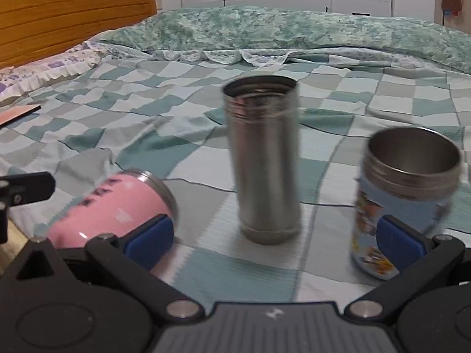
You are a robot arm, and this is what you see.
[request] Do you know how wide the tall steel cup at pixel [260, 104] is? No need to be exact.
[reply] around 2 inches
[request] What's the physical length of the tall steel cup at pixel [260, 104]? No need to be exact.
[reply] around 6 inches
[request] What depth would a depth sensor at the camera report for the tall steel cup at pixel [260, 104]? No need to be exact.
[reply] around 9 inches
